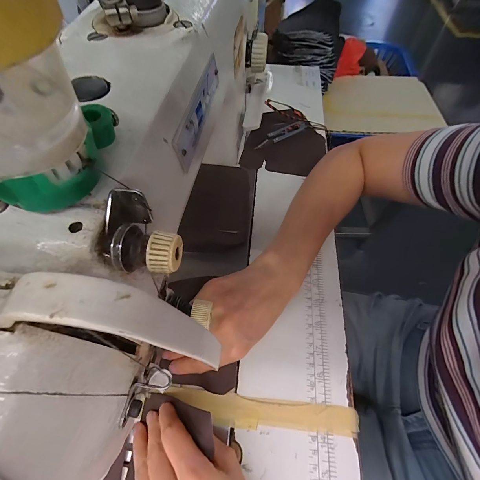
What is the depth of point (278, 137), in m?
0.43
